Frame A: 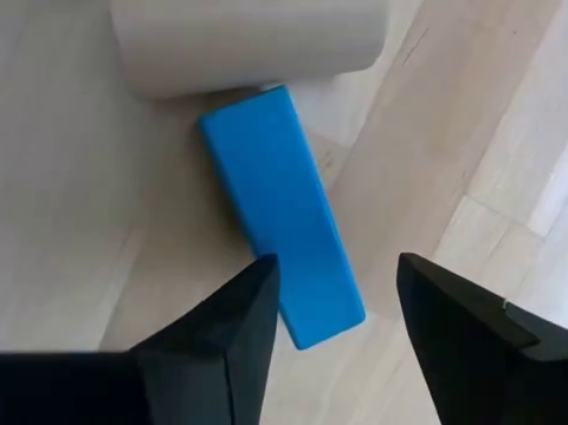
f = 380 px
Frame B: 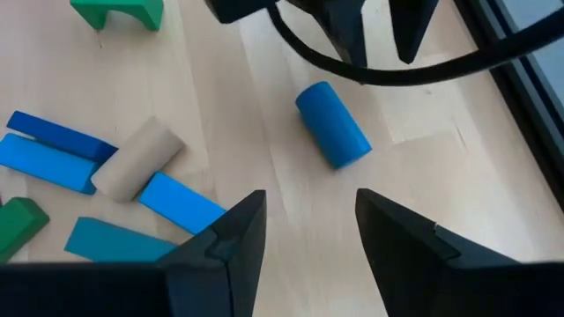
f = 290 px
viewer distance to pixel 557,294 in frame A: 15.3 centimetres.
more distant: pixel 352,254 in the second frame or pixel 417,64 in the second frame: Pixel 417,64 in the second frame.
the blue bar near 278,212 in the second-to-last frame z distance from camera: 10.2 centimetres.
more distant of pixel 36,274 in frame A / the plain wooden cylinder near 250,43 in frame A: Pixel 36,274 in frame A.
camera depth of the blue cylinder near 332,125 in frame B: 20.5 centimetres.
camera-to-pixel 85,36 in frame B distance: 25.6 centimetres.
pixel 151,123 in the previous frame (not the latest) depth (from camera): 10.4 centimetres.
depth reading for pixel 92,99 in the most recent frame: 23.9 centimetres.
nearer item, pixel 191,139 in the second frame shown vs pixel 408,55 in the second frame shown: Pixel 408,55 in the second frame shown.
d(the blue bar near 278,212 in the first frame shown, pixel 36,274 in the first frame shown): 6.8 centimetres.
